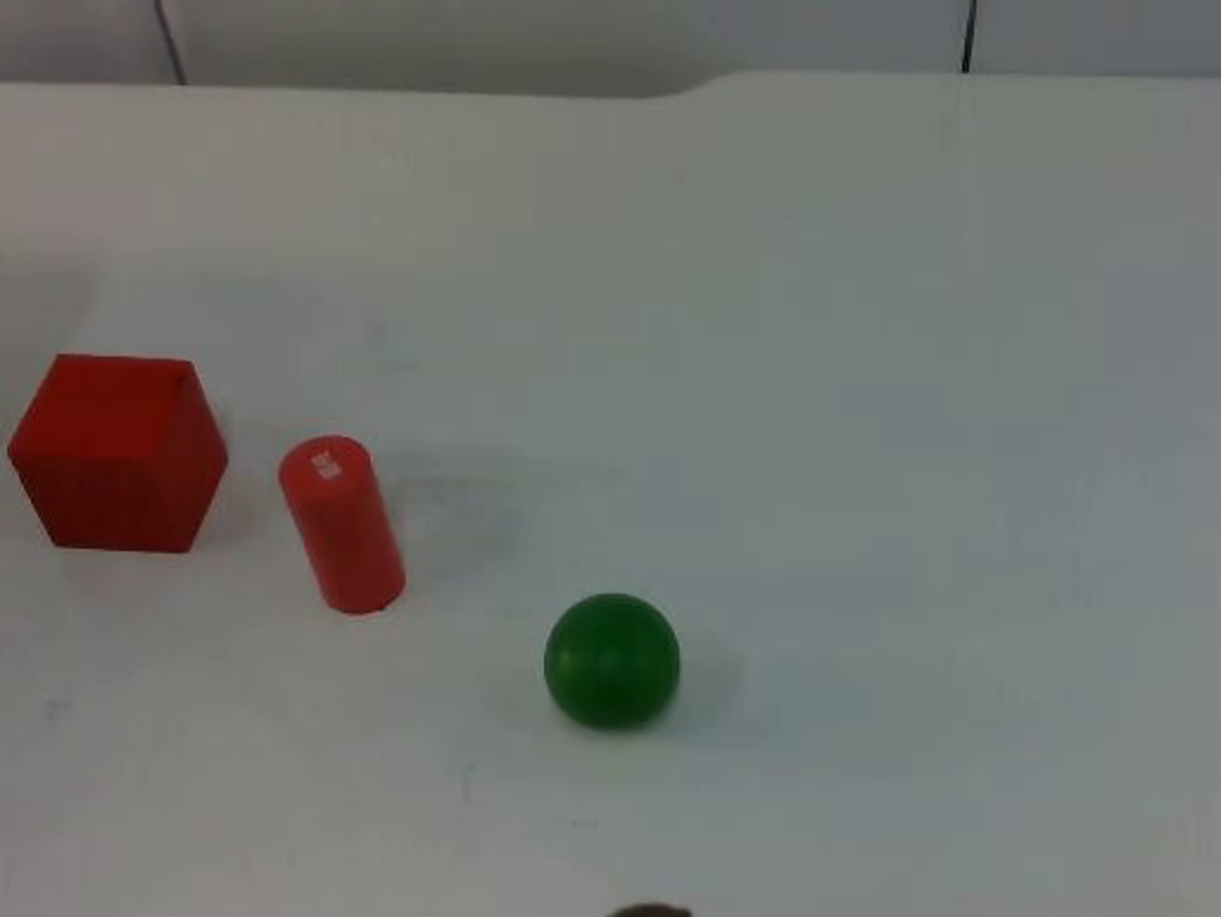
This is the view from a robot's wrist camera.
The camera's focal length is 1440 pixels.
If air were blown at the block @ (119, 452) from the photo's middle outward, which way would the block @ (119, 452) be pushed, right or left?
Left
Picture this frame reflected across its vertical center line. On which side of the green ball, left or right, does the block @ (119, 452) land?
Right
A robot computes the horizontal offset from the red cylinder @ (329, 485) to the green ball in image pixels, with x increasing rightward. Is that offset negative or positive?
Positive
Hit the red cylinder @ (329, 485) sideways toward the farthest side edge of the frame. Which way is that, left or right?
Right
